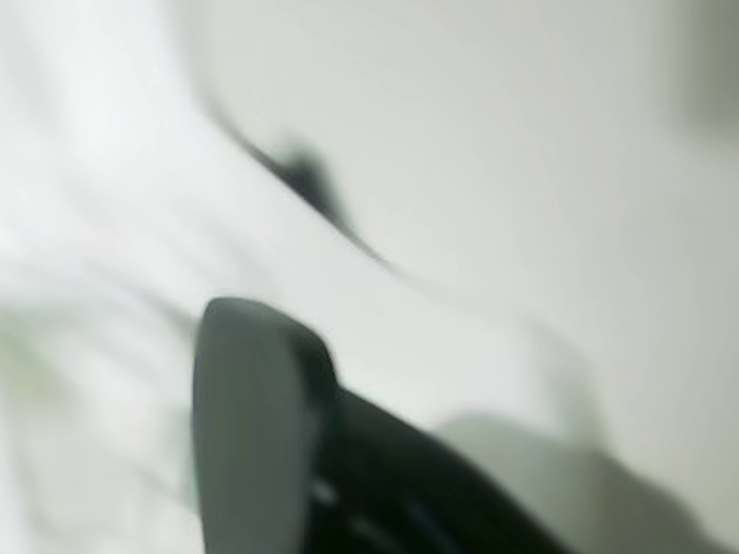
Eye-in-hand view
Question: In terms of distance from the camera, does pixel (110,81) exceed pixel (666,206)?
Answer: yes

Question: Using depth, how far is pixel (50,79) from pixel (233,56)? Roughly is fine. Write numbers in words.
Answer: two inches

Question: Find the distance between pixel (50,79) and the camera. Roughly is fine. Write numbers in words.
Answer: nine inches

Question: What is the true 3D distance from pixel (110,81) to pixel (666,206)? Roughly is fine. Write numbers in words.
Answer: four inches

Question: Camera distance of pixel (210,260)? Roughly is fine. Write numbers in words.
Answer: eight inches

